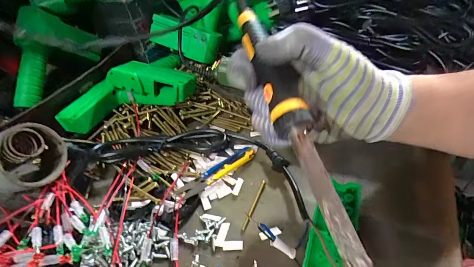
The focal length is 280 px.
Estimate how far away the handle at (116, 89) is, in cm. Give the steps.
Edge pixels: (56, 120), (195, 75)
Actual span parallel to the image plane ≈ 20.6 cm
Span in the image = sqrt((195 - 56)^2 + (120 - 75)^2) = 146 px
Depth = focal length * actual span / span in the image = 280 * 20.6 / 146 = 39.5 cm
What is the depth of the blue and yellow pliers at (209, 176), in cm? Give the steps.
Edge pixels: (176, 195), (252, 147)
Actual span parallel to the image plane ≈ 9.9 cm
Span in the image = sqrt((252 - 176)^2 + (195 - 147)^2) = 90 px
Depth = focal length * actual span / span in the image = 280 * 9.9 / 90 = 30.8 cm
